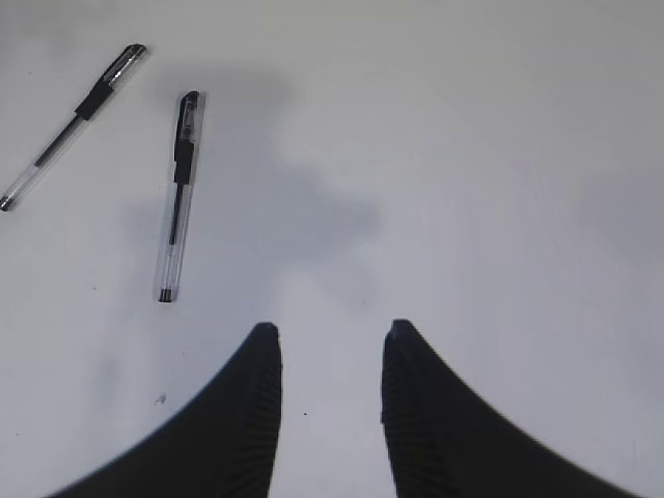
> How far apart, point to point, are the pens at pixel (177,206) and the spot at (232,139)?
about 0.062 m
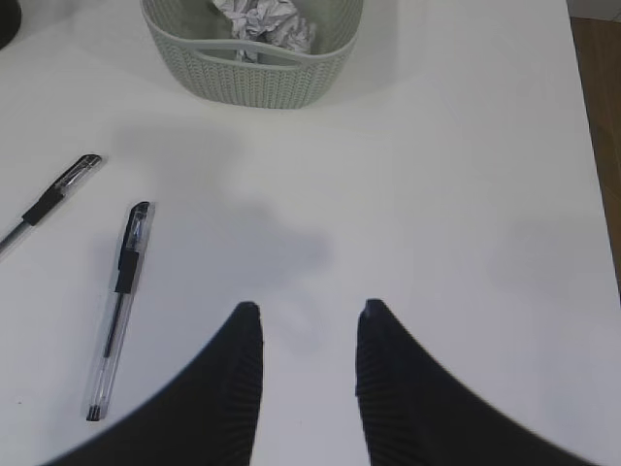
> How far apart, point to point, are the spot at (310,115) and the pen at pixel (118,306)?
about 0.210 m
